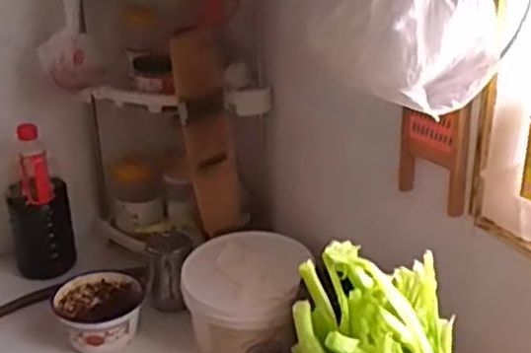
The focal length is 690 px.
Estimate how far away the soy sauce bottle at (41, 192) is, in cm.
127.3
